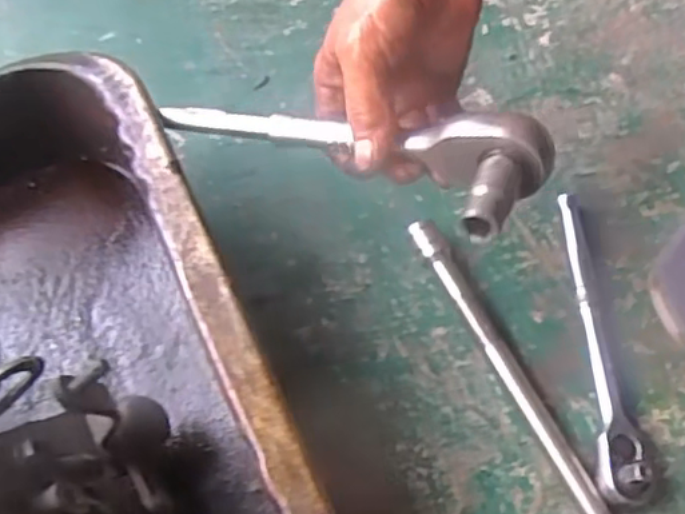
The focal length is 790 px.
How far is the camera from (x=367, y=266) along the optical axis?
511 mm

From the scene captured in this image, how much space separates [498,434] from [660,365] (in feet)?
0.35

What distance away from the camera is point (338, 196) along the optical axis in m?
0.52

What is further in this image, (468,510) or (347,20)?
(468,510)

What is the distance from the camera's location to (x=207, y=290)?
402 millimetres

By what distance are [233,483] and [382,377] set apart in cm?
10.7

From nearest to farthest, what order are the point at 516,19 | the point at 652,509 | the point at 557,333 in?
1. the point at 652,509
2. the point at 557,333
3. the point at 516,19

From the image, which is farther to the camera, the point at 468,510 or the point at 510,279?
the point at 510,279

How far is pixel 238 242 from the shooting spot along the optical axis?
1.708 ft

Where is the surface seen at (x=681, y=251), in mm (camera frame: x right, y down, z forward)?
(203, -3, 464)

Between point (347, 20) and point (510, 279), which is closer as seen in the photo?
point (347, 20)

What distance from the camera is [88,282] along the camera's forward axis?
522 millimetres

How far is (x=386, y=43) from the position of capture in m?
0.38

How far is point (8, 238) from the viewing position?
536 millimetres

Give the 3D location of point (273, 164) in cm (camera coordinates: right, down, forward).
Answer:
(-4.5, -6.0, 52.6)

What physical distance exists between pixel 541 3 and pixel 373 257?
0.24 meters

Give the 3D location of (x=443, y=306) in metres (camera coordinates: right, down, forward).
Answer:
(0.064, 0.031, 0.498)

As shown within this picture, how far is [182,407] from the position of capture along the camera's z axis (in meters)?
0.48

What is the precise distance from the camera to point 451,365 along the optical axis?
48.3 cm

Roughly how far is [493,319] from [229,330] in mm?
173

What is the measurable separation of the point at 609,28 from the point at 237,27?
0.27 m

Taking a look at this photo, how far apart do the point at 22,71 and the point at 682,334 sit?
1.351 ft

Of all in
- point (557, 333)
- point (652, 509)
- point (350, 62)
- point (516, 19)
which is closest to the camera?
point (350, 62)
